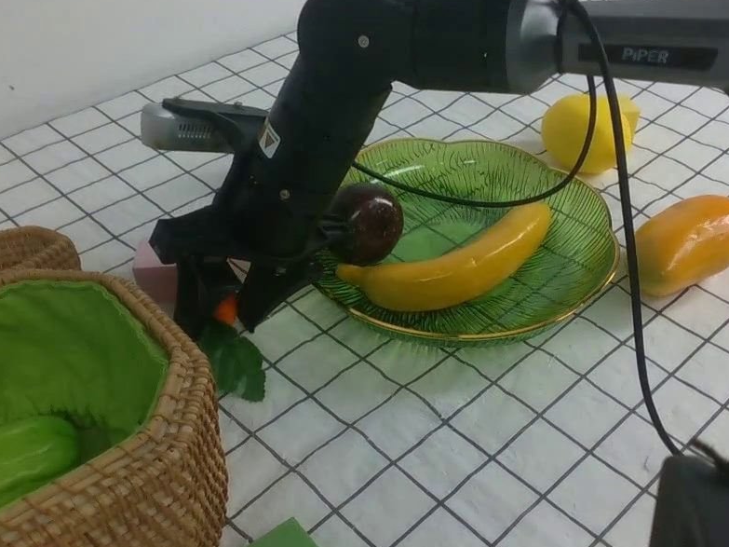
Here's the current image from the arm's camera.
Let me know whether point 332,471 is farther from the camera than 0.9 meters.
No

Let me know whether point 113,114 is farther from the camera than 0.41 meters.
Yes

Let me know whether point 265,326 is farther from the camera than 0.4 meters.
Yes

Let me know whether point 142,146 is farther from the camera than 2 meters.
No

